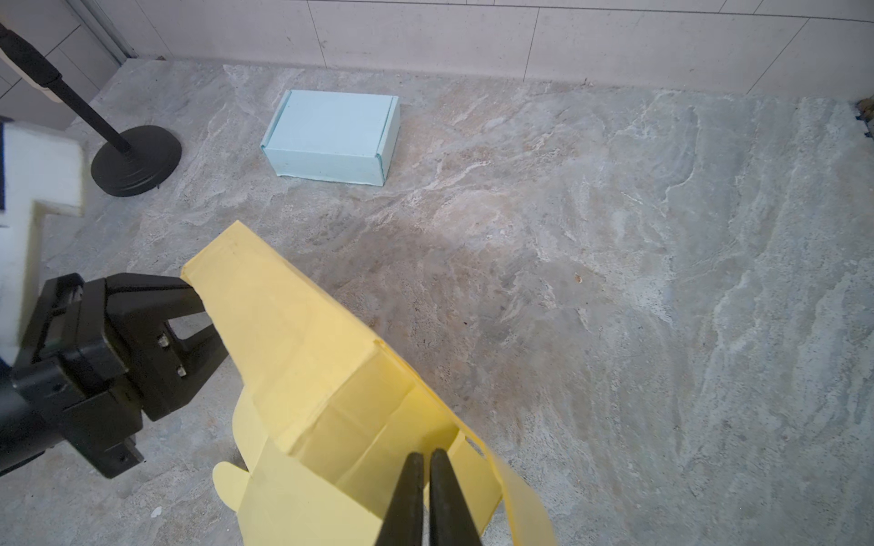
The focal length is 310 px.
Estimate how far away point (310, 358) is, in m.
0.098
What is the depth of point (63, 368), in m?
0.121
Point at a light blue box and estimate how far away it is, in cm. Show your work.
Position in the image: (332, 133)
Opposite edges: (325, 180), (334, 92)
Size in the image = sqrt((334 - 325)^2 + (180 - 92)^2) = 88 px
Physical size ≈ 11.3 cm
Depth = focal length * physical size / size in the image = 310 * 11.3 / 88 = 39.8 cm
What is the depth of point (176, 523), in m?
0.263
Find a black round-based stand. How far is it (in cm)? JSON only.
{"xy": [129, 173], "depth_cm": 41.3}
